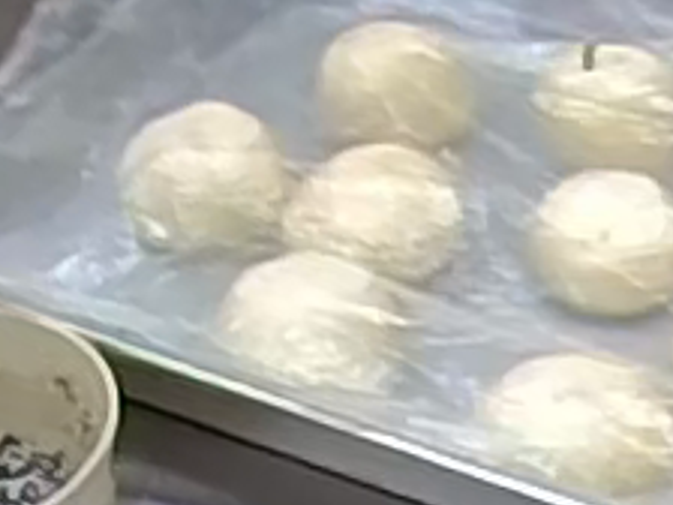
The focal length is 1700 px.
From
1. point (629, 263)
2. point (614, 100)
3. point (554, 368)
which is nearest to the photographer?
point (554, 368)

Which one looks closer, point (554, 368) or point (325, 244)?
point (554, 368)

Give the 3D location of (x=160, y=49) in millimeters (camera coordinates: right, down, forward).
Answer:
(-92, -107, 937)

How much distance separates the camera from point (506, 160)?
32.06 inches

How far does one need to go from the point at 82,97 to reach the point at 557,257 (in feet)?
0.942

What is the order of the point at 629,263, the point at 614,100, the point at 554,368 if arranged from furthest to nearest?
the point at 614,100, the point at 629,263, the point at 554,368

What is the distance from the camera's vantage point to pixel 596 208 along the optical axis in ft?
2.486

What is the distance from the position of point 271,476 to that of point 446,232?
142mm

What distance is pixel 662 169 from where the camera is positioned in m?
0.791

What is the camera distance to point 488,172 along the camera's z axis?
80.4cm

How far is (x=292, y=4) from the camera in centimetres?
102.5

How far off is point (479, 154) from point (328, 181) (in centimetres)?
7.6

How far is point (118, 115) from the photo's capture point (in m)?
0.927

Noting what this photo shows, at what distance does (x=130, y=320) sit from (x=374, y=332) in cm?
9.6

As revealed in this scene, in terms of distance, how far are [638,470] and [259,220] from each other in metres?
0.246

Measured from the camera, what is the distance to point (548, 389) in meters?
0.651

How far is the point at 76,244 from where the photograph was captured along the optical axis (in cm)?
82.7

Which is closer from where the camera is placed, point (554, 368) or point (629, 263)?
point (554, 368)

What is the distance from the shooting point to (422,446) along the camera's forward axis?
63.4 centimetres

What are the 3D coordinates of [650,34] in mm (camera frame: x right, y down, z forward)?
(180, -126, 976)

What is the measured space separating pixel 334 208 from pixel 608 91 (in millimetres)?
159

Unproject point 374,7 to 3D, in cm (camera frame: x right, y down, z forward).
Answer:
(2.4, -14.9, 105.5)
